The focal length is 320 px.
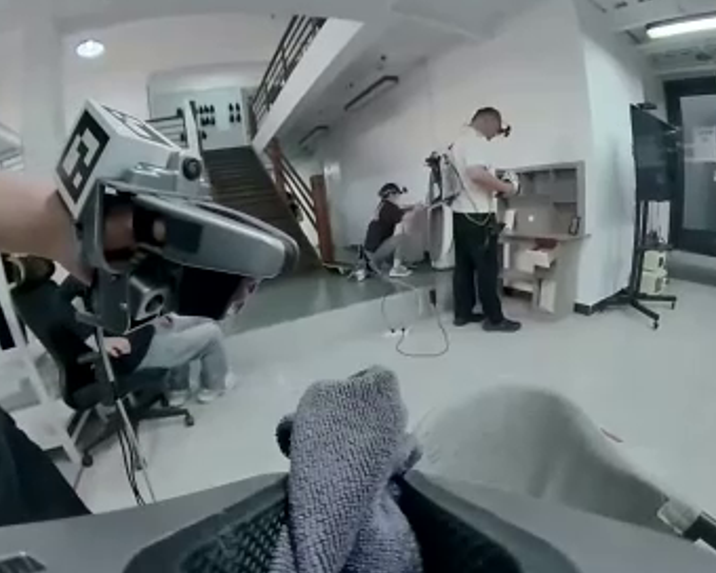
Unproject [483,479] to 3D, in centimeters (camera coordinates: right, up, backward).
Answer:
(16.8, -25.4, -36.5)

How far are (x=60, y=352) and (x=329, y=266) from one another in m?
3.27

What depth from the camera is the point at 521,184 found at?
2874 mm

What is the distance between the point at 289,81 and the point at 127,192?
16.481ft

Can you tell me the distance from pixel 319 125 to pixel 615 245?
511.7cm

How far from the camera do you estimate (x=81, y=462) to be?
4.222 ft

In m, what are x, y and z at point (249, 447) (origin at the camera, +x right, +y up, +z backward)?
(-0.557, -0.816, -1.459)

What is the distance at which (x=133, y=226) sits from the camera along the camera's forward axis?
0.17 metres

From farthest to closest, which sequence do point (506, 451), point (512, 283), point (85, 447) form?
point (512, 283)
point (85, 447)
point (506, 451)

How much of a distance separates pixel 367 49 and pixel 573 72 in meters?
2.26

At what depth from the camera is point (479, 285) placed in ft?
8.42

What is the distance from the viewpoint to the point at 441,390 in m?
1.79

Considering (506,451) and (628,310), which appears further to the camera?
(628,310)

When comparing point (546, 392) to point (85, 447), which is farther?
point (85, 447)

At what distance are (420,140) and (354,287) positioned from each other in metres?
2.27

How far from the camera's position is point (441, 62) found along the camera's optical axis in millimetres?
3402

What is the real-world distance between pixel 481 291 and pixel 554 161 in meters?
1.40

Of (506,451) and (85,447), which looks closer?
(506,451)

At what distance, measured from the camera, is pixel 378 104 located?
4635 millimetres

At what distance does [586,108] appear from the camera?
2.18 meters

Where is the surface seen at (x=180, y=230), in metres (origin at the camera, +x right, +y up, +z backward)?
(-0.102, 0.033, -0.170)

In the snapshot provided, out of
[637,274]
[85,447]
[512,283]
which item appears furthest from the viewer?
[512,283]

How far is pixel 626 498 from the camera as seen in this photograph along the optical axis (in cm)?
33.6
